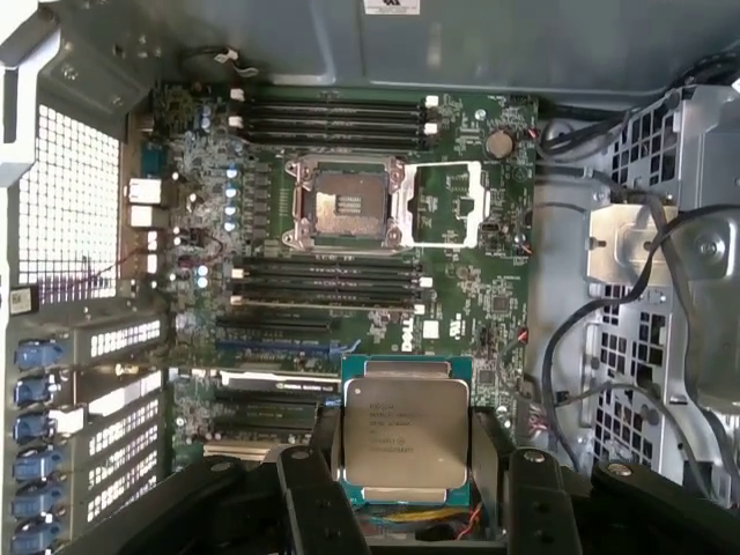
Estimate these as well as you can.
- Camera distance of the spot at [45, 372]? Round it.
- roughly 10 inches
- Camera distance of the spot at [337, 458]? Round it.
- roughly 6 inches
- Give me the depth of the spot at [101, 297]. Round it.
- roughly 12 inches
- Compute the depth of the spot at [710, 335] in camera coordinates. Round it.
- roughly 11 inches
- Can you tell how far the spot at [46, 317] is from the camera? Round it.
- roughly 10 inches
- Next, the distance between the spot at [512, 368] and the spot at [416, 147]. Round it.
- roughly 7 inches
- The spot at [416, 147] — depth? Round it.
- roughly 14 inches
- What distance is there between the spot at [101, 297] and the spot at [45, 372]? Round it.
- roughly 3 inches
